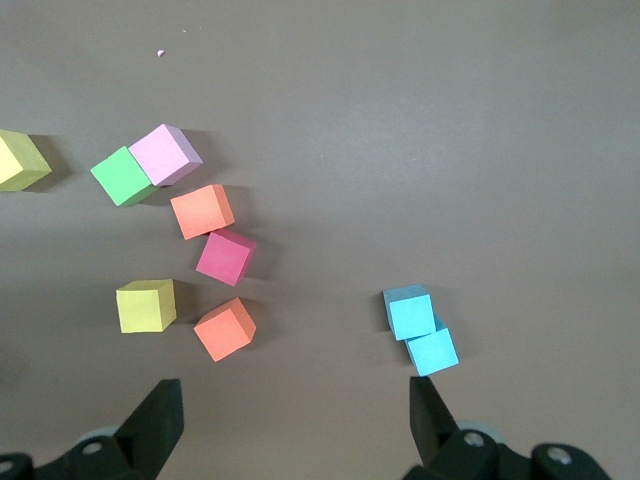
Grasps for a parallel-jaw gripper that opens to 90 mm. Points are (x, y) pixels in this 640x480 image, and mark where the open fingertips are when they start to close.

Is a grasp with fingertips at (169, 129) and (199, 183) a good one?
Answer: No

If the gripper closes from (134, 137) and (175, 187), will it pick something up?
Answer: Yes

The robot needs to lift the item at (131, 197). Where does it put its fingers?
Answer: [[132, 139], [168, 192]]

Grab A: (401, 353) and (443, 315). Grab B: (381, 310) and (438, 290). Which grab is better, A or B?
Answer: A

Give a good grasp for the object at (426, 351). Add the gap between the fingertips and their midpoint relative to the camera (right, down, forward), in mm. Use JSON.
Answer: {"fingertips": [[389, 338], [445, 316]], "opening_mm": 90, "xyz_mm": [143, 130, 582]}

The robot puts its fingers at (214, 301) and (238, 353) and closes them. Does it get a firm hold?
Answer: Yes

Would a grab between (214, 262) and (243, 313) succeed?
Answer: No

